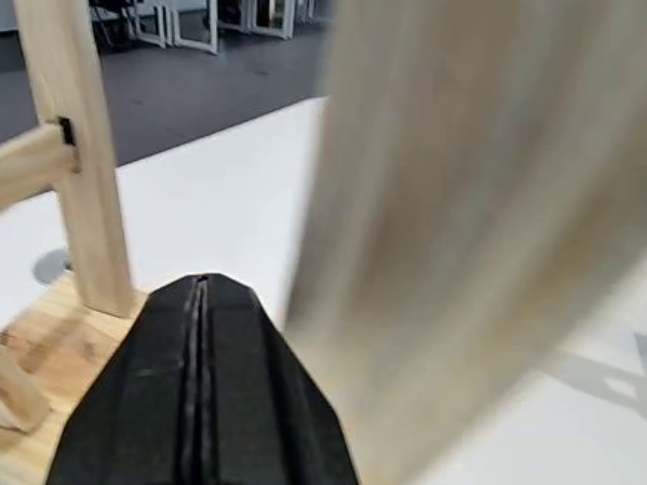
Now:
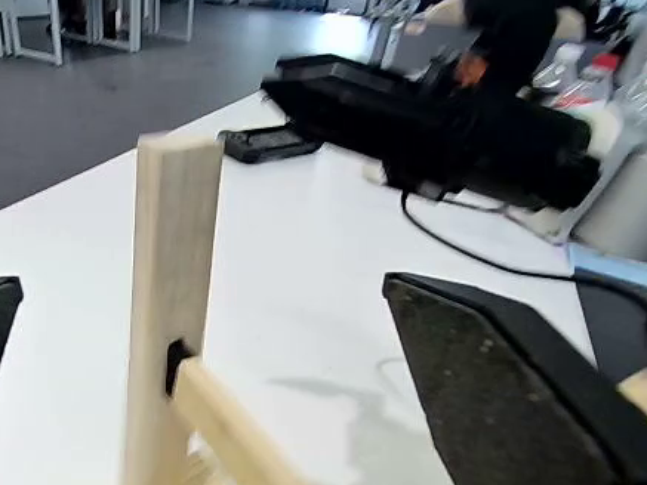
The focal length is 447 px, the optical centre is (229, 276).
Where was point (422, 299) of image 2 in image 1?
on the gripper
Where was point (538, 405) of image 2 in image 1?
on the gripper
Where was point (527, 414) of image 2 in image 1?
on the gripper
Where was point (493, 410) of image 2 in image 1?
on the gripper
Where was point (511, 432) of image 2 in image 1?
on the gripper
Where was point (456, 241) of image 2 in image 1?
out of view
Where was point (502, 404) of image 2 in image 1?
on the gripper
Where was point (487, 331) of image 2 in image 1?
on the gripper
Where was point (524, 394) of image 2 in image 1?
on the gripper
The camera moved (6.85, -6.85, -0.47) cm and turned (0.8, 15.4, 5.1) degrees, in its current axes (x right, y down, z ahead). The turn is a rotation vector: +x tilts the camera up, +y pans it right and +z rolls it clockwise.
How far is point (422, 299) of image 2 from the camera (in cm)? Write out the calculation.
Same point in image 1: it moves with the camera, so can't triangulate
Depth by eye ~ 8.9 cm
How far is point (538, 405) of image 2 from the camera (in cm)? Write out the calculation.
Same point in image 1: it moves with the camera, so can't triangulate
Depth by eye ~ 6.1 cm
